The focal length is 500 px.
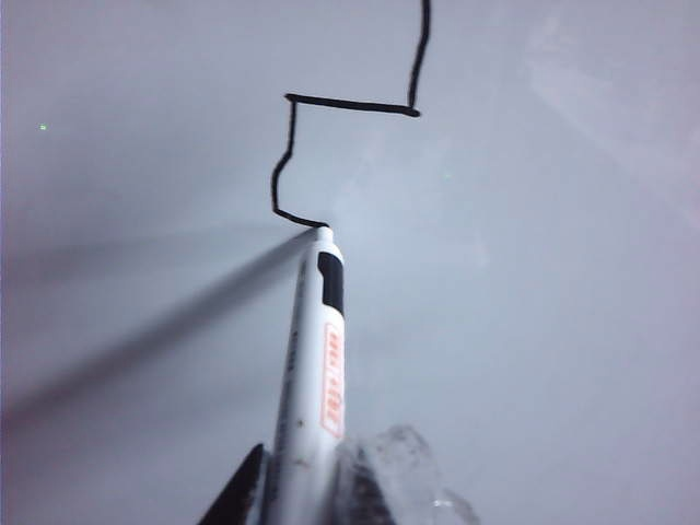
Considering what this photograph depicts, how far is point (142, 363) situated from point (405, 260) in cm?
12.1

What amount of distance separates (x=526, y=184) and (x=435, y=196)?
0.032 m

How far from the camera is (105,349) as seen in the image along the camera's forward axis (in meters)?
0.210

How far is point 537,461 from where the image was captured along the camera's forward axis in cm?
25.8

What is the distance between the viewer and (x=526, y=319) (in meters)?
0.212

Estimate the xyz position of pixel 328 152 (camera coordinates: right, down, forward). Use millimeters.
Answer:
(-10, -39, 178)

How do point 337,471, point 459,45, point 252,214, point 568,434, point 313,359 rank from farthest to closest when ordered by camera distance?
point 568,434, point 252,214, point 459,45, point 313,359, point 337,471

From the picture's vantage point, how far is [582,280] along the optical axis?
0.654 feet

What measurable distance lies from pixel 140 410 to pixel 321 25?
0.180 metres

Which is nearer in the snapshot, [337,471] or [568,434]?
[337,471]

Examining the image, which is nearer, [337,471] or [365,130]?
[337,471]

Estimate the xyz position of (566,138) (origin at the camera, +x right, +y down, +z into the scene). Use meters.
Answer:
(0.071, -0.042, 0.169)

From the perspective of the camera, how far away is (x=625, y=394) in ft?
0.758

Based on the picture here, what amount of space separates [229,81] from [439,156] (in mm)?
76

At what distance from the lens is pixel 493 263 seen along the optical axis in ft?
0.649

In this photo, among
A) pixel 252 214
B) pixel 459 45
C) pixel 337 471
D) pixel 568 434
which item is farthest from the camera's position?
pixel 568 434

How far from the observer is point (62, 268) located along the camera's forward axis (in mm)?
194

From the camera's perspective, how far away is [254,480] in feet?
0.277

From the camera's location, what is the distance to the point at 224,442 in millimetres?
242

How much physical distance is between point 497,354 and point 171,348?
14.3 cm

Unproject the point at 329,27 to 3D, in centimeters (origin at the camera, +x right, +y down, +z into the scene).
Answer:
(-0.8, -7.3, 15.6)

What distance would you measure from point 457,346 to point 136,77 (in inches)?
6.47

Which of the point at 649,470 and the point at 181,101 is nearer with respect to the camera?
the point at 181,101
